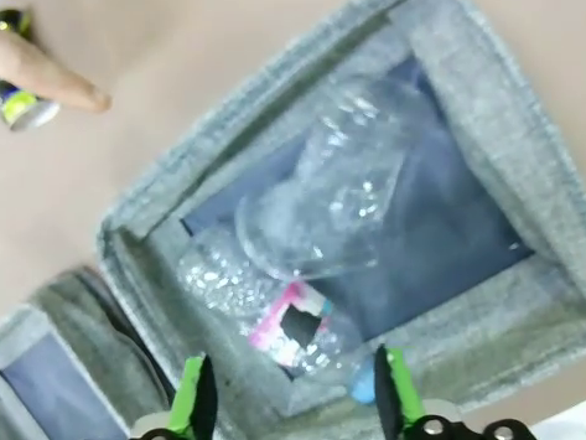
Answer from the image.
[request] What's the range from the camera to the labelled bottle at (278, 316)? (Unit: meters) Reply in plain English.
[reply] Along the camera's viewing axis, the labelled bottle at (278, 316) is 0.293 m out.
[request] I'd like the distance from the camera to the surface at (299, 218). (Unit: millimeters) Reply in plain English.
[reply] Along the camera's viewing axis, the surface at (299, 218) is 292 mm out.
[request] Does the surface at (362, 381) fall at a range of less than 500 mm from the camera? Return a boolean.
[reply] True
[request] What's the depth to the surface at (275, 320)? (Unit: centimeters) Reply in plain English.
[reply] The distance from the camera to the surface at (275, 320) is 29.4 cm.
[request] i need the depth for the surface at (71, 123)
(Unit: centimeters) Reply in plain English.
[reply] From where the picture was taken, the surface at (71, 123) is about 36.3 cm away.
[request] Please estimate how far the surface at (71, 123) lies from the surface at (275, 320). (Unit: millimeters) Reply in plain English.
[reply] From the surface at (71, 123) to the surface at (275, 320) it is 249 mm.
